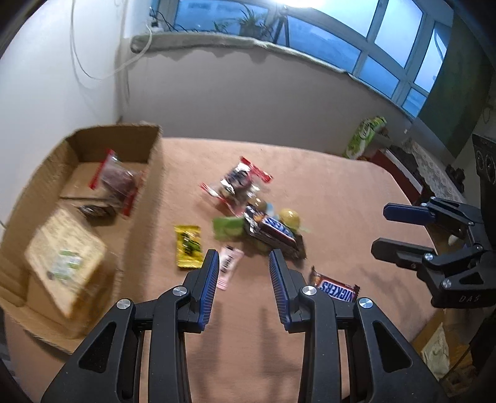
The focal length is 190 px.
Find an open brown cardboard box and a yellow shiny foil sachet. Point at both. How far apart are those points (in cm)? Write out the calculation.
Open brown cardboard box: pixel (149, 174), depth ~ 16.7 cm
Yellow shiny foil sachet: pixel (188, 246), depth ~ 18.5 cm
Difference across the image ~ 8.1 cm
Depth difference = 18.5 - 16.7 = 1.8 cm
Total distance = sqrt(difference across the image**2 + depth difference**2) = sqrt(8.1**2 + 1.8**2) = 8.3 cm
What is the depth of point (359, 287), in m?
0.187
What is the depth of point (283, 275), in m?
0.091
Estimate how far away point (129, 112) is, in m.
0.586
